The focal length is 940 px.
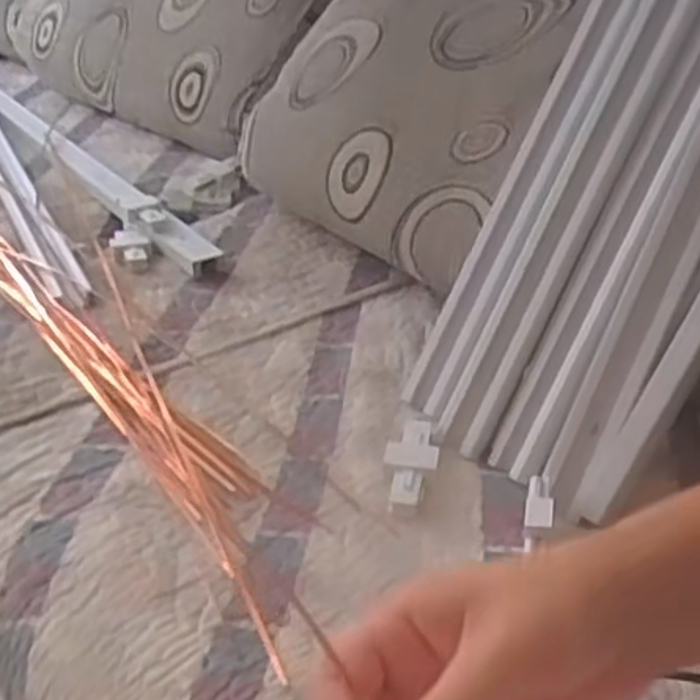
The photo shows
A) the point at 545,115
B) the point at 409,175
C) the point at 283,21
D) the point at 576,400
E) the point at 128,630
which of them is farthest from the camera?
the point at 283,21

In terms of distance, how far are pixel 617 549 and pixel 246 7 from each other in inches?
33.81

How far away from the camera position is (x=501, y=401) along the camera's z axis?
0.625 metres

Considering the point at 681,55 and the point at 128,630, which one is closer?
the point at 128,630

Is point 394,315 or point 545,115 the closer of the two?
point 545,115

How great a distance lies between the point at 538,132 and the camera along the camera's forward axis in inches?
25.78

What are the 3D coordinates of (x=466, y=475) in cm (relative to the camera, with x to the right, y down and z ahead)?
(7.7, 8.2, 60.8)

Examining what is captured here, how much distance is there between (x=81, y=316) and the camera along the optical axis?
76.1 cm

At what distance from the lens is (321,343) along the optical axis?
2.443 feet

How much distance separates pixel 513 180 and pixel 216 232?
34.5 centimetres

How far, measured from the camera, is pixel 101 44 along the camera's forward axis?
1145 millimetres

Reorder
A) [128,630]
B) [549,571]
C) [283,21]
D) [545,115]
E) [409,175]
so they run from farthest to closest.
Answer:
[283,21]
[409,175]
[545,115]
[128,630]
[549,571]

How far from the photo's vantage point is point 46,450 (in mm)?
627

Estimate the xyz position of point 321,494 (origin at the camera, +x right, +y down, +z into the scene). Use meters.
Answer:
(-0.017, 0.090, 0.585)

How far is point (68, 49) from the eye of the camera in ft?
3.942

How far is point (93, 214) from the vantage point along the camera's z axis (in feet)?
3.128

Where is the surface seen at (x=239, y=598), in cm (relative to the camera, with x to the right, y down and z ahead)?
(-5.9, 13.5, 51.0)

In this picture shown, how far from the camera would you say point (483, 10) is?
85.7cm

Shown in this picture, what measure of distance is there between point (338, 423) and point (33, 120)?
0.705 metres

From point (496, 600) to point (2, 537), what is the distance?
1.241ft

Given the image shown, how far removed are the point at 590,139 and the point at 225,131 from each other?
50.2 centimetres

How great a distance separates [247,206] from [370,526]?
0.475 metres

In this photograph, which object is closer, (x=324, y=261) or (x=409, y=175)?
(x=409, y=175)
